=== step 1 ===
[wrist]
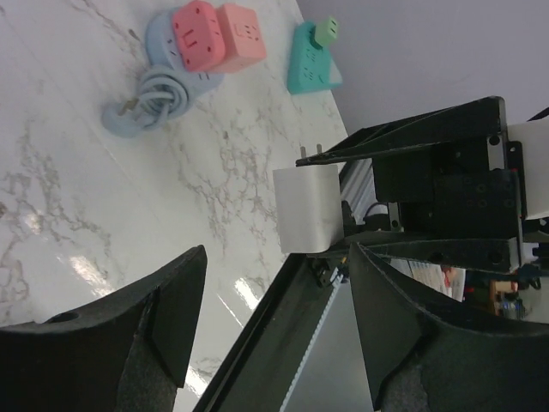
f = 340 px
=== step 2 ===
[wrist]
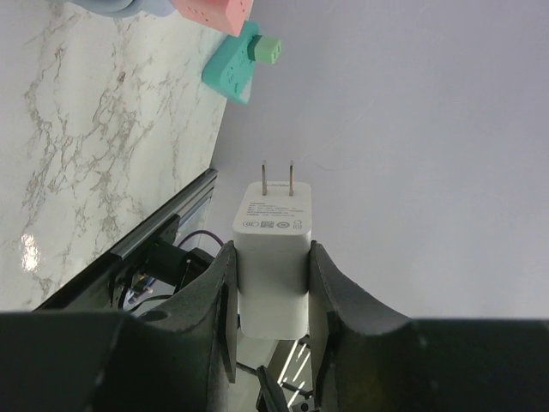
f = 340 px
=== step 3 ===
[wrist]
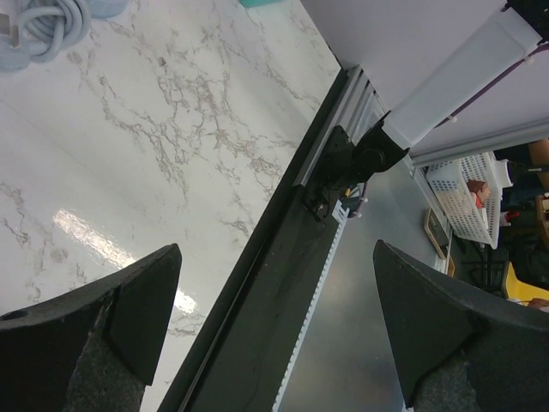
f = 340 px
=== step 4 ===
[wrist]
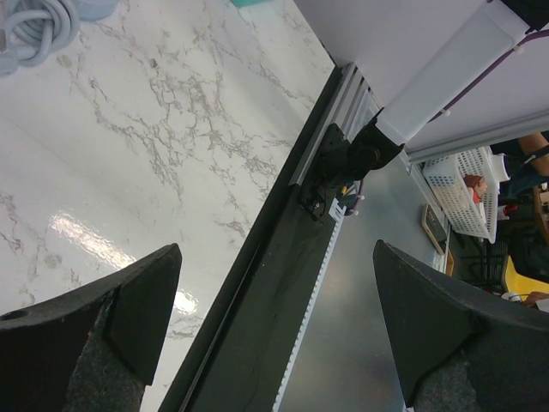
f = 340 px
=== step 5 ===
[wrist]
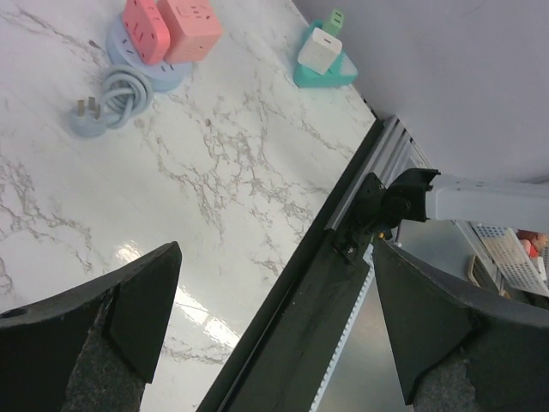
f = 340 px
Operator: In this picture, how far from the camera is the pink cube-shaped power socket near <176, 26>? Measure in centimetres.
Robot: 38.3 cm.
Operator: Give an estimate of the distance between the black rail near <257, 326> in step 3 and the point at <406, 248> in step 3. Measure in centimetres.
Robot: 47.5 cm.
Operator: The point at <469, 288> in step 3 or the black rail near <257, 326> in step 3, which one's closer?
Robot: The point at <469, 288> in step 3.
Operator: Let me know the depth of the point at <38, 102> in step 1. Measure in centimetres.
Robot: 29.8 cm.
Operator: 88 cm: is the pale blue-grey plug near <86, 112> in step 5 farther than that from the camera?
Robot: No.
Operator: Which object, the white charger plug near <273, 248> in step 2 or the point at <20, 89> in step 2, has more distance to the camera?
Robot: The point at <20, 89> in step 2.
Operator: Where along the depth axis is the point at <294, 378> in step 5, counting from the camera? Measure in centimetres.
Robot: 46.6 cm.
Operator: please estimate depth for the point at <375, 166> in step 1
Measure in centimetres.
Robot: 26.9 cm.
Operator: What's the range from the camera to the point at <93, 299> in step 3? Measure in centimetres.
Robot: 8.4 cm.
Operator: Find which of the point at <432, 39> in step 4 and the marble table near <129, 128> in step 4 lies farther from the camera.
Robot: The point at <432, 39> in step 4.
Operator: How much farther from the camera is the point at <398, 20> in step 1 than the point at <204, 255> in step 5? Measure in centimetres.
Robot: 23.2 cm.
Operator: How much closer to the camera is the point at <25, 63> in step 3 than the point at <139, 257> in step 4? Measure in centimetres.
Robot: 6.5 cm.
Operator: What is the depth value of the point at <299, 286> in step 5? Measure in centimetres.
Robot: 51.1 cm.
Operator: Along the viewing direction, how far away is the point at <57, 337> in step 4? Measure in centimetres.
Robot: 6.7 cm.
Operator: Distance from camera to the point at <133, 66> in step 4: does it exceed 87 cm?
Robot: No.
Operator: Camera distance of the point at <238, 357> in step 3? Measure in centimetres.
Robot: 41.1 cm.
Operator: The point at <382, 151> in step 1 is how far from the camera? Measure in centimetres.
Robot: 21.1 cm.
